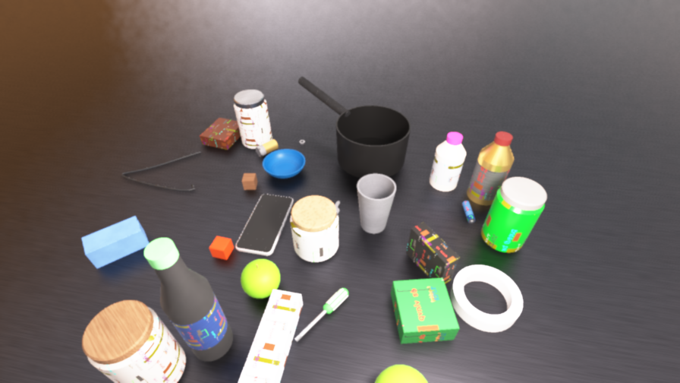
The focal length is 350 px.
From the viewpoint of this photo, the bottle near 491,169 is 68.3 cm away.
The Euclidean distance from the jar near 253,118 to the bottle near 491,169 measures 53.4 cm.
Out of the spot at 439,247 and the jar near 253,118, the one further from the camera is the jar near 253,118.
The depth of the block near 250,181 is 76.6 cm.
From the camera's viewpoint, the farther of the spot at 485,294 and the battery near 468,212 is the battery near 468,212.
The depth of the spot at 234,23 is 157.1 cm.
